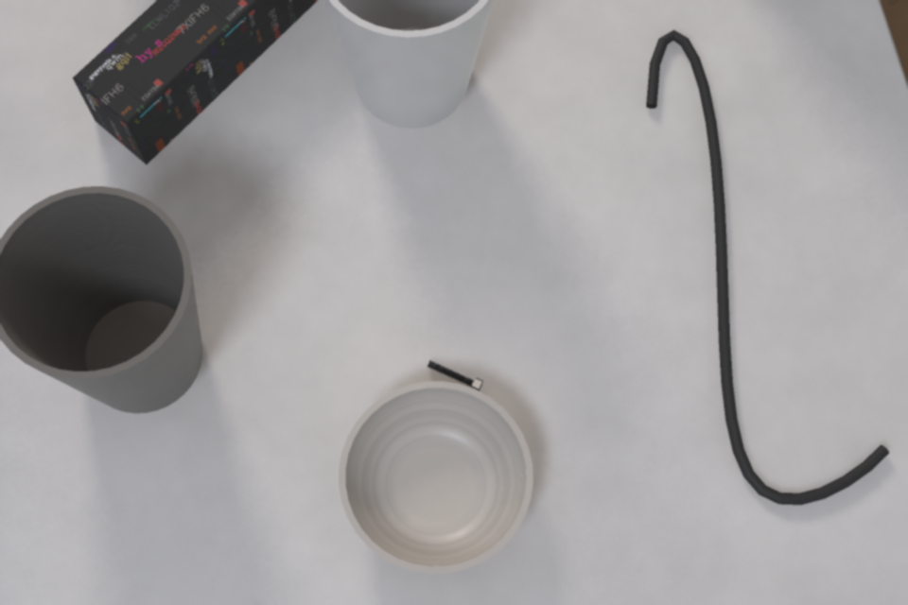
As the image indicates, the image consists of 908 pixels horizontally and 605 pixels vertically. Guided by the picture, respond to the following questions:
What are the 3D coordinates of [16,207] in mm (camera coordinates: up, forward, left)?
(46, 652, 212)

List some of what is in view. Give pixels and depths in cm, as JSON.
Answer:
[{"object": "bowl", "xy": [435, 477], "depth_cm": 61.0}]

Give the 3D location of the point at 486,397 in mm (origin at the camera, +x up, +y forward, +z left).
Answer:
(-42, 600, -15)

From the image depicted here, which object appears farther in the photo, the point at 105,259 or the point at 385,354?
the point at 385,354

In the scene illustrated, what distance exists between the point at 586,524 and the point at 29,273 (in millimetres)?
266

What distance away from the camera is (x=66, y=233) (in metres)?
0.56

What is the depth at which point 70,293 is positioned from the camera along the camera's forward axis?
1.957ft

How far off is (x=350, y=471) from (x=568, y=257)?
15.0cm

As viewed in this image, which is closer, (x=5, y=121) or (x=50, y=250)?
(x=50, y=250)

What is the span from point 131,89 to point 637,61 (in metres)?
0.25

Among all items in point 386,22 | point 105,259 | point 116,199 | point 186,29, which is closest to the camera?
point 116,199

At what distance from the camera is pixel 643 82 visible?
680mm

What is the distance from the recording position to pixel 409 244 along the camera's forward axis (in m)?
0.65

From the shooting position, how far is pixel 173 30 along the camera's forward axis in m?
0.63

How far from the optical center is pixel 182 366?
0.58 metres

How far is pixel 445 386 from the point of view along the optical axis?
1.972ft

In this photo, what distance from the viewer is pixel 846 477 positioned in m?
0.61

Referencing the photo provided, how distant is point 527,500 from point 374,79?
0.20 metres
